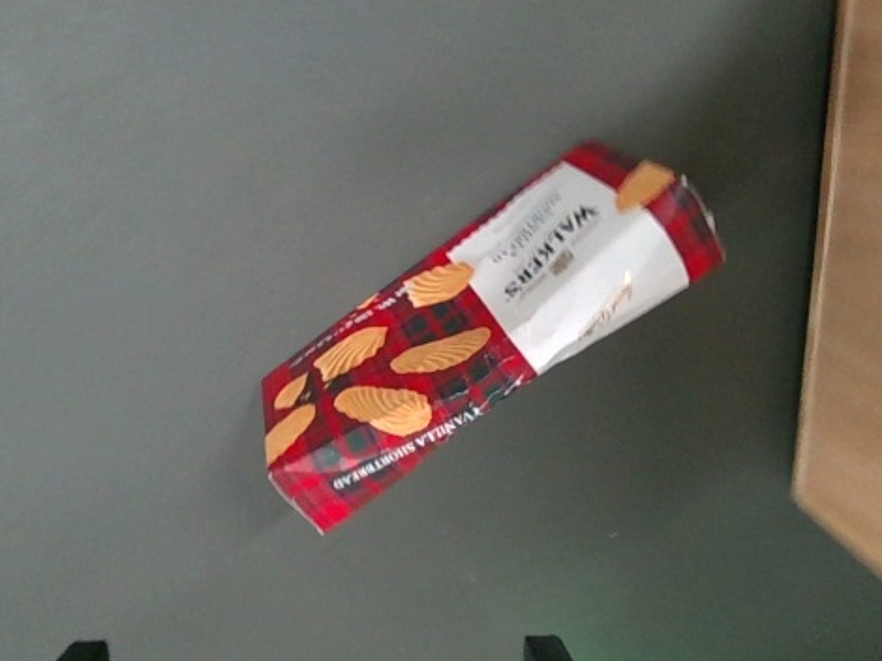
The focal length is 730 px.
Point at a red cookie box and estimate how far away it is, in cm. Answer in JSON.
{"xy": [490, 335], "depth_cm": 31.1}
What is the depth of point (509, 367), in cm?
29.4
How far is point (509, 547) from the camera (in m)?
0.475
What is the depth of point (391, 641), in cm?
50.1
